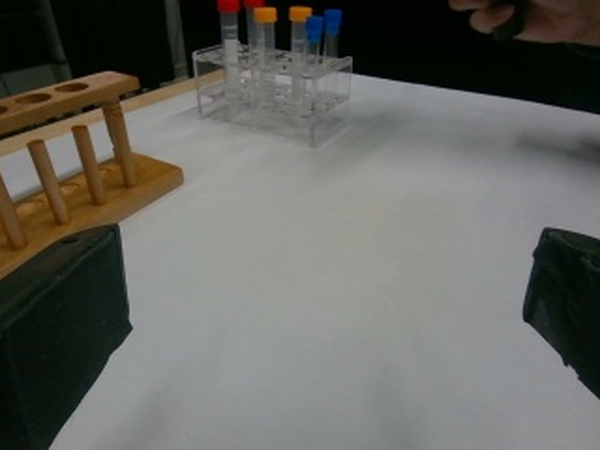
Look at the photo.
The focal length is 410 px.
From the camera, how far is the spot at (x=169, y=402)? 18.0 centimeters
what depth is the spot at (x=66, y=400) at 6.7 centimeters
How far off is the spot at (x=128, y=51) from whoever took this picture? 229.0 centimeters
Identify whichever of the spot at (x=595, y=428) and the spot at (x=81, y=19) lies farther from the camera. the spot at (x=81, y=19)
Please report the distance between the lens and the spot at (x=137, y=332). 21.2 centimeters
i need the depth for the spot at (x=467, y=295) 24.1 centimeters
Measure the spot at (x=66, y=400) to the spot at (x=137, y=332), straight line. 15.4 centimeters
How far is the spot at (x=81, y=19) located from the spot at (x=467, y=295)? 239.0 centimeters
